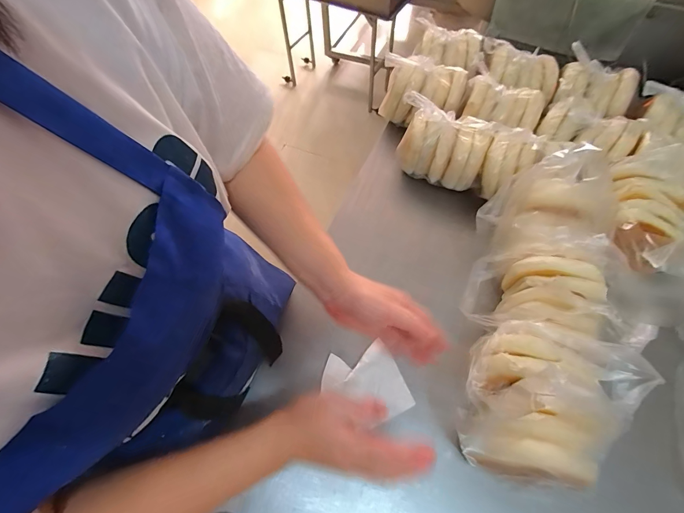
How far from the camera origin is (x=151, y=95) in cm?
21.3

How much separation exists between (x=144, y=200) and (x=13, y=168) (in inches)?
2.32

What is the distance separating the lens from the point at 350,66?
2168mm

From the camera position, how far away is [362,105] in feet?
6.554

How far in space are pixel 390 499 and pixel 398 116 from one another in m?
0.742

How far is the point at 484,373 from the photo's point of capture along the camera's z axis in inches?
16.71

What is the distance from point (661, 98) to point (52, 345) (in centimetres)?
101.7

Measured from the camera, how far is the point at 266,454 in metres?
0.319

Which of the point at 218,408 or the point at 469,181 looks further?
the point at 469,181

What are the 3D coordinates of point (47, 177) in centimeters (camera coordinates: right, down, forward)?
(-14.2, -3.8, 16.0)

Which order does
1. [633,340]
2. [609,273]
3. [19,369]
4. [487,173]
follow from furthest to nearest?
[487,173] > [609,273] > [633,340] > [19,369]

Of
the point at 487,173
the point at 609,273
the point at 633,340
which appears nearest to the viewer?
the point at 633,340

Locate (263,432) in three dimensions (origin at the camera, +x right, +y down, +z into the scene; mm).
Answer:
(-77, 175, 325)

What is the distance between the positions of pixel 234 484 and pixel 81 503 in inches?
4.76

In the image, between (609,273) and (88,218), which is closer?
(88,218)

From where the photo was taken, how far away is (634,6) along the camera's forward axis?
75.3cm

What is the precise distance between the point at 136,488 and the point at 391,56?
2.680ft

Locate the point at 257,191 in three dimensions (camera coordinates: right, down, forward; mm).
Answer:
(-95, -73, 373)

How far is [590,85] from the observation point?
2.277 feet

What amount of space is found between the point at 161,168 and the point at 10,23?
0.085 m

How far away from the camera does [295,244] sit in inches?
14.85

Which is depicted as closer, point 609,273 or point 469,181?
point 609,273

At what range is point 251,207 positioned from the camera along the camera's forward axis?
0.376 meters
